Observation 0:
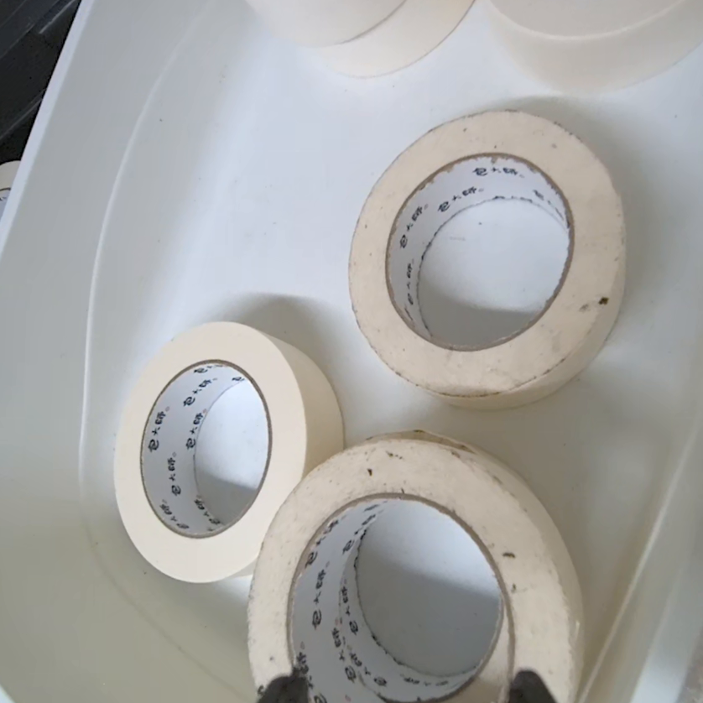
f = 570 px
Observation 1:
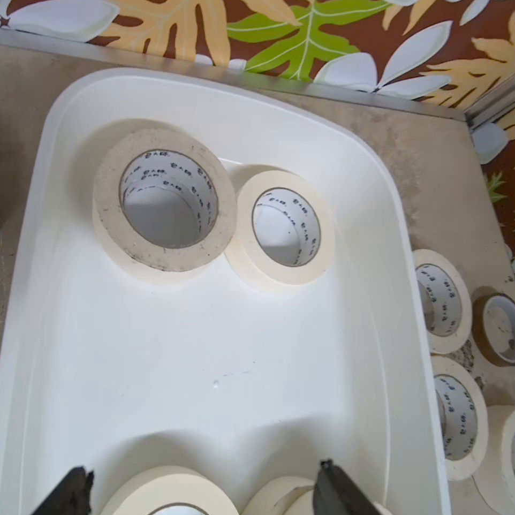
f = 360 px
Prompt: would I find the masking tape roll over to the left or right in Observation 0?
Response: right

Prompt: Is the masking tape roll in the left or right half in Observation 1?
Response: left

